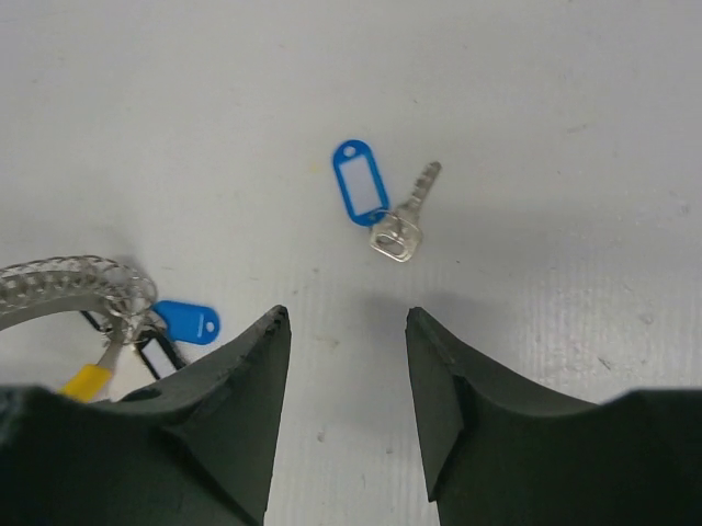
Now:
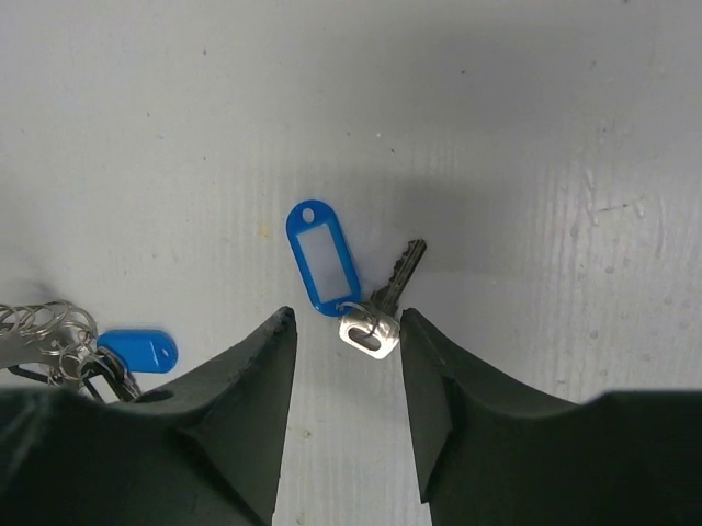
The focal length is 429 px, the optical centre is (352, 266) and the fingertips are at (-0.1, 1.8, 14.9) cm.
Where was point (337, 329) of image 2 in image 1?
[367, 238]
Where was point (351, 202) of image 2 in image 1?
[383, 140]
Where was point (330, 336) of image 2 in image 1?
[361, 248]
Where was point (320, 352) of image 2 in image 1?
[351, 262]
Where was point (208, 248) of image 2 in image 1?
[266, 187]
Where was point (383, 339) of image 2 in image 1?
[405, 244]
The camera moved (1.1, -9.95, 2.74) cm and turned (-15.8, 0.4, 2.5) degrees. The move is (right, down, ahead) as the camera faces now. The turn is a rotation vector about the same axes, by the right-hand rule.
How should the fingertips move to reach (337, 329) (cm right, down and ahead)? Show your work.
Same point in image 1: (367, 238)
Lens distortion: small
Without the rotation = (367, 238) rotated by (15.8, -0.4, -2.5) degrees = (361, 113)
Disparity in y = 113 − 329 = -216 px
Pixels from centre = 113 − 266 = -153 px
Depth = (focal length × move down − pixels from centre × move ahead) ÷ disparity = (429 × (-9.95) − (-153) × 2.74) ÷ (-216) = (-4268.55 − (-419.22)) ÷ (-216) = -3849.33 ÷ (-216) = 17.8 cm
Right of the camera = (x − centre x) × depth ÷ focal length = (337 − 352) × 17.8 ÷ 429 = -0.6 cm
Down from the camera = (y − centre y) × depth ÷ focal length = (329 − 266) × 17.8 ÷ 429 = 2.6 cm
From the fingertips = (right, down, depth) − fingertips = (-0.6, 2.6, 17.8) − (-0.1, 1.8, 14.9) = (-0.5, 0.8, 2.9) cm
Is that point where the fingertips would close? no
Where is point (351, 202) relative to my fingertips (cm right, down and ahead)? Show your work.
Same point in image 1: (383, 140)
Lens distortion: small
Without the rotation = (383, 140) rotated by (15.8, -0.4, -2.5) degrees = (375, -5)
Disparity in y = -5 − 202 = -207 px
Pixels from centre = -5 − 266 = -271 px
Depth = (focal length × move down − pixels from centre × move ahead) ÷ disparity = (429 × (-9.95) − (-271) × 2.74) ÷ (-207) = (-4268.55 − (-742.54)) ÷ (-207) = -3526.01 ÷ (-207) = 17.0 cm
Right of the camera = (x − centre x) × depth ÷ focal length = (351 − 352) × 17.0 ÷ 429 = 0.0 cm
Down from the camera = (y − centre y) × depth ÷ focal length = (202 − 266) × 17.0 ÷ 429 = -2.5 cm
From the fingertips = (right, down, depth) − fingertips = (0.0, -2.5, 17.0) − (-0.1, 1.8, 14.9) = (0.1, -4.3, 2.1) cm
Is that point where the fingertips would close? no
